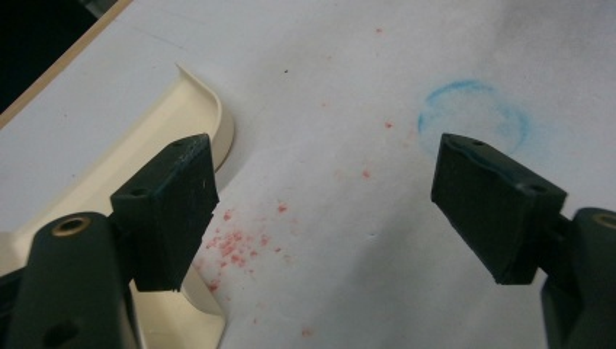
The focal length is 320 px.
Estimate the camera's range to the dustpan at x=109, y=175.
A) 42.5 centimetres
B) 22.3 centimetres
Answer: B)
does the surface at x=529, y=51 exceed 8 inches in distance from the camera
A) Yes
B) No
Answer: B)
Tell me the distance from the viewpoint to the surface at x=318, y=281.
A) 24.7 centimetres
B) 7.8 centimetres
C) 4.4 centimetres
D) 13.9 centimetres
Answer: D)
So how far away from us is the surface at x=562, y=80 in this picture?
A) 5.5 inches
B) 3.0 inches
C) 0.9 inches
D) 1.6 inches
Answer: A)
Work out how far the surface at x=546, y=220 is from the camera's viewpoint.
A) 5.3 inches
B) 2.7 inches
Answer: B)
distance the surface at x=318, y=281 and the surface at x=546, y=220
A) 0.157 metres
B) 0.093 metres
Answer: B)
